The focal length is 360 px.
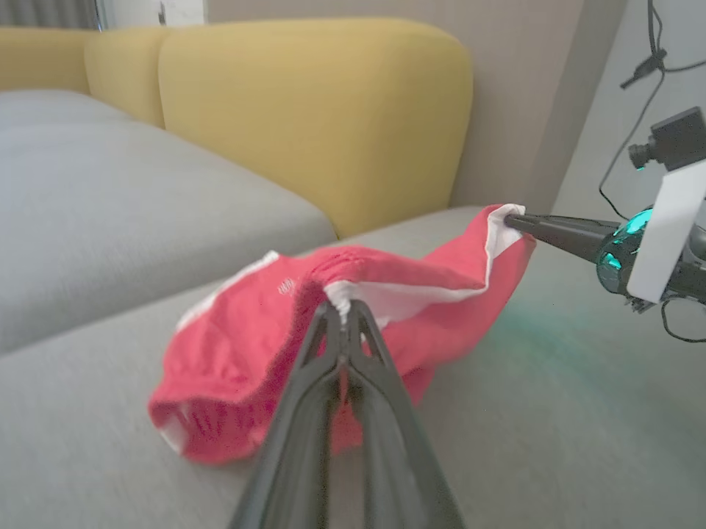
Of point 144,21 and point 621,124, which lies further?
point 144,21

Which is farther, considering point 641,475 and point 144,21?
point 144,21

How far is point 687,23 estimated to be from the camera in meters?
0.666

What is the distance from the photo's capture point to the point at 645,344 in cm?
37.4

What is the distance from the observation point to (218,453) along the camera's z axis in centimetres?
21.2

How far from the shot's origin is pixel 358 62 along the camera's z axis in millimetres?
610

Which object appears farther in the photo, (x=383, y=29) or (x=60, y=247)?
(x=383, y=29)

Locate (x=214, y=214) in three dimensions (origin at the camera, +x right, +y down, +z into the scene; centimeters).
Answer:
(-23.2, -8.4, 58.6)

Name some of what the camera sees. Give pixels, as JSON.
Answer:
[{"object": "garment", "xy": [252, 346]}]

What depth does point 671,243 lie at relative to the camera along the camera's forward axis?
0.744 ft

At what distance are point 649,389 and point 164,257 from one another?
0.565 m

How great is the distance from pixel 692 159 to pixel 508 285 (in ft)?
0.445

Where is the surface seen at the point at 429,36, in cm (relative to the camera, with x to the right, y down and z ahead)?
(13.3, -40.1, 61.7)

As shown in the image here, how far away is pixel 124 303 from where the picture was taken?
45.8 cm

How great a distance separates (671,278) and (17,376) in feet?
1.554

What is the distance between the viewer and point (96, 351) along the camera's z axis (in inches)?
11.29

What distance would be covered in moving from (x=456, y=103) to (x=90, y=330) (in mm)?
681

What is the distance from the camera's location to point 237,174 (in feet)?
2.580
